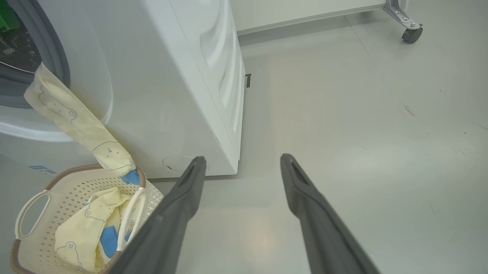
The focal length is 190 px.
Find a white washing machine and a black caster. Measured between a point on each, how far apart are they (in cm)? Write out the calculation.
White washing machine: at (143, 54), depth ≈ 21.3 cm
Black caster: at (412, 34), depth ≈ 63.2 cm
Gap across the image ≈ 75.8 cm
Depth gap = 63.2 - 21.3 = 41.9 cm
Total distance = sqrt(gap across the image^2 + depth gap^2) = sqrt(75.8^2 + 41.9^2) = 86.6 cm
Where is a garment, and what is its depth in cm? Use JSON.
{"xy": [78, 247], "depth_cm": 39.4}
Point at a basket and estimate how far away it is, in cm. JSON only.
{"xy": [84, 180], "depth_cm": 46.9}
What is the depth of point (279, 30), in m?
0.884
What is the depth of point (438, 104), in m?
0.503
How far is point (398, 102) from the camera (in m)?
0.535
